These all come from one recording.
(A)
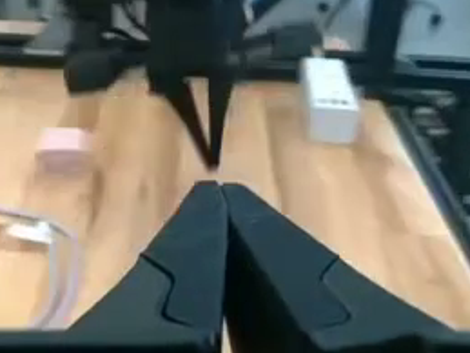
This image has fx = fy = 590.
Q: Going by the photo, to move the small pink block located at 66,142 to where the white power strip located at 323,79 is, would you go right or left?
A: right
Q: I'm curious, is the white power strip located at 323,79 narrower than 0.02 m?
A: no
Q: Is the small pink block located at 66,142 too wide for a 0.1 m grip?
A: no
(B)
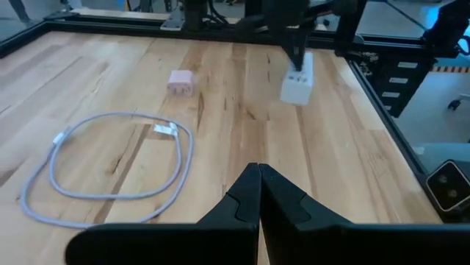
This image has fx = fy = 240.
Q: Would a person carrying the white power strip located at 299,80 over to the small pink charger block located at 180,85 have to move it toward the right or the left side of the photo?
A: left
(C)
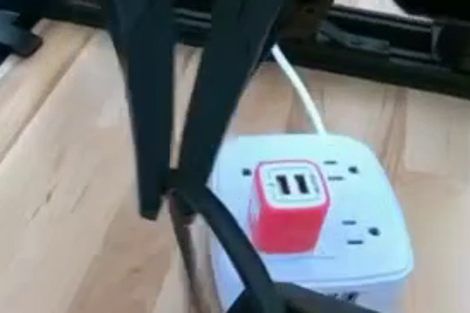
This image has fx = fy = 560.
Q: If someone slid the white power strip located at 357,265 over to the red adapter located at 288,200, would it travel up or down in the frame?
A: up
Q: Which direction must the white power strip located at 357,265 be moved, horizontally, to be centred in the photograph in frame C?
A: left
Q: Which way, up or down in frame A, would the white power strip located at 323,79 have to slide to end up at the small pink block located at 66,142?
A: down
